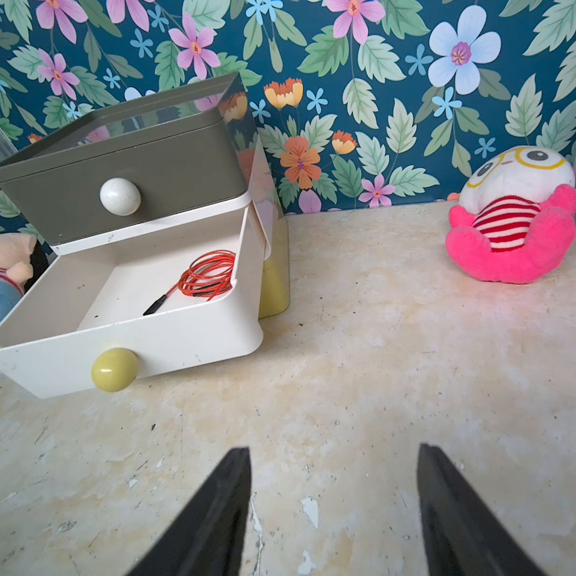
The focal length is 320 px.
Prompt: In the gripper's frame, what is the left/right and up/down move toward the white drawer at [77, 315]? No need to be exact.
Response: 24 cm to the left, 8 cm down

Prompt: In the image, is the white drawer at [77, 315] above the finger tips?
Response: yes

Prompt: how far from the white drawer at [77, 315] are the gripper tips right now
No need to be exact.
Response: about 32 cm

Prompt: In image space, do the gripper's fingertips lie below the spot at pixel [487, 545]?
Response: no

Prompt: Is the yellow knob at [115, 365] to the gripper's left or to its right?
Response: left

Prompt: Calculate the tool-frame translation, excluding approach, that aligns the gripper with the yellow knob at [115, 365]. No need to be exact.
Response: 15 cm to the left, 6 cm down

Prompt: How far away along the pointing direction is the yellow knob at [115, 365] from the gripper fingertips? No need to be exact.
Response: about 11 cm

